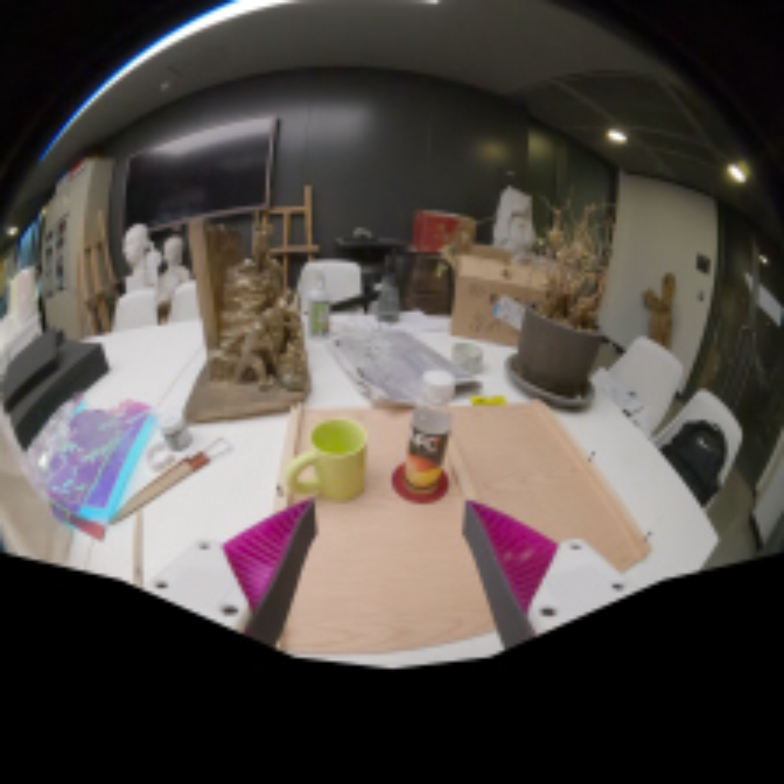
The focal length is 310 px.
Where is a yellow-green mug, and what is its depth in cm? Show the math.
Pixel: (348, 470)
Edge pixels: (295, 460), (365, 460)
Apparent span = 365 − 295 = 70 px
Physical span ≈ 9.1 cm
Distance = focal length × physical span ÷ apparent span = 310 × 9.1 ÷ 70 = 40.3 cm
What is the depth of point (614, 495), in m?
0.418
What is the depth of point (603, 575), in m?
0.068
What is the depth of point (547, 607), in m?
0.061
